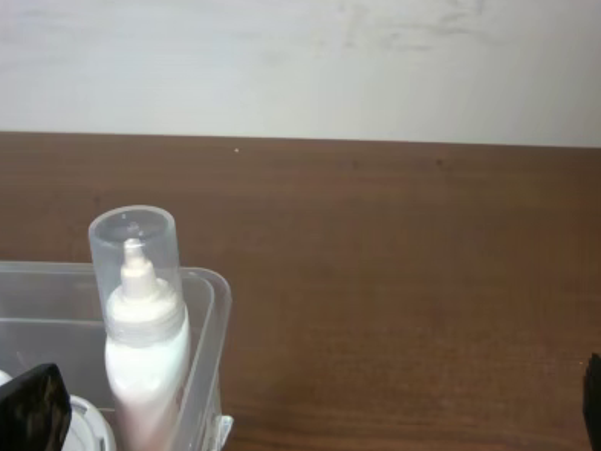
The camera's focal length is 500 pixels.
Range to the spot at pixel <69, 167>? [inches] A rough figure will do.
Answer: approximately 22 in
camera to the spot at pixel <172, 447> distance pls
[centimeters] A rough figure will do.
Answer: approximately 16 cm
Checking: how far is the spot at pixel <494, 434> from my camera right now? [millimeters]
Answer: approximately 272 mm
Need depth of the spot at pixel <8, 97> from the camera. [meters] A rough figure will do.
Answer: approximately 0.62 m
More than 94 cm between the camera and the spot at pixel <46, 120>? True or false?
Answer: false
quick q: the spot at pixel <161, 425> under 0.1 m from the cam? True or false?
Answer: false
